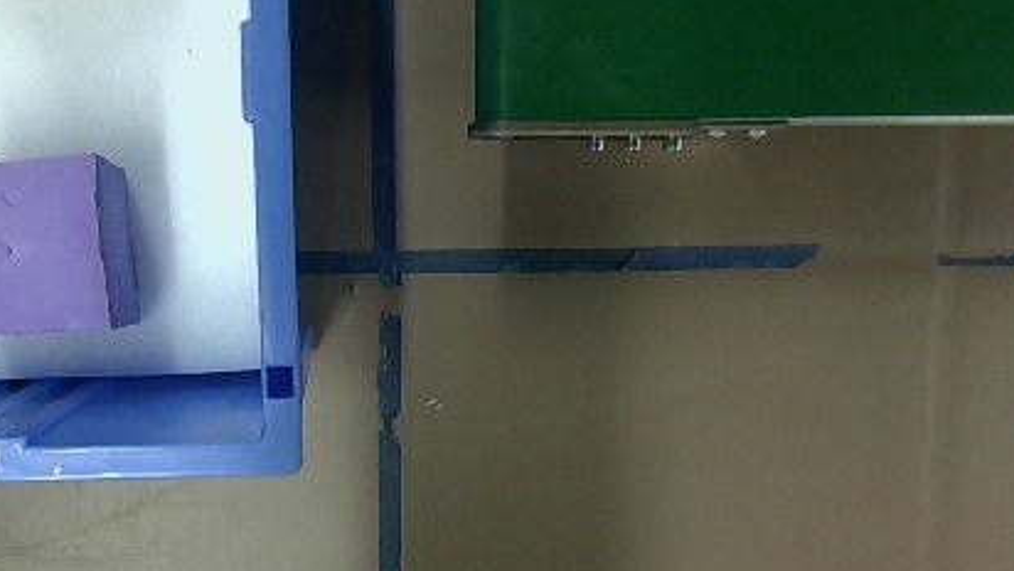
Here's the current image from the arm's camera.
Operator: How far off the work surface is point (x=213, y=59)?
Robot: 33 mm
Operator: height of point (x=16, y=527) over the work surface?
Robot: 0 mm
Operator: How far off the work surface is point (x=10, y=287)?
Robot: 93 mm
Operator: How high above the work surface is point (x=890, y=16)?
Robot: 69 mm
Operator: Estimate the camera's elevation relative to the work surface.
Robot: 483 mm
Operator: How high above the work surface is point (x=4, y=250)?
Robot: 93 mm
